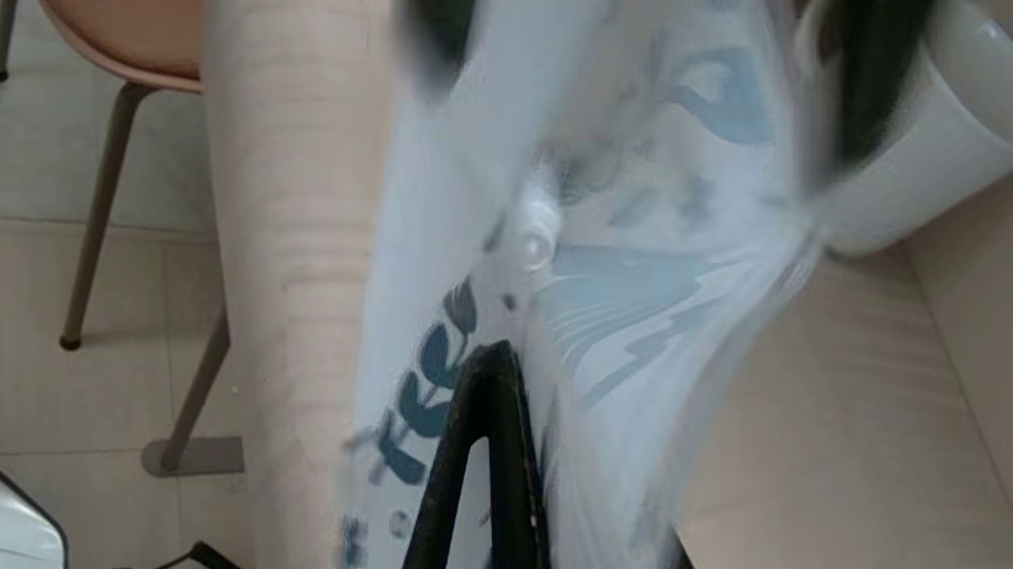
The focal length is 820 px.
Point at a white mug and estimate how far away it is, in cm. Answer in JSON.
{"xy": [972, 123], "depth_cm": 33.6}
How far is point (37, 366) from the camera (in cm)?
96.7
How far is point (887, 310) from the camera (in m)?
0.419
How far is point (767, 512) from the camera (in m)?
0.324
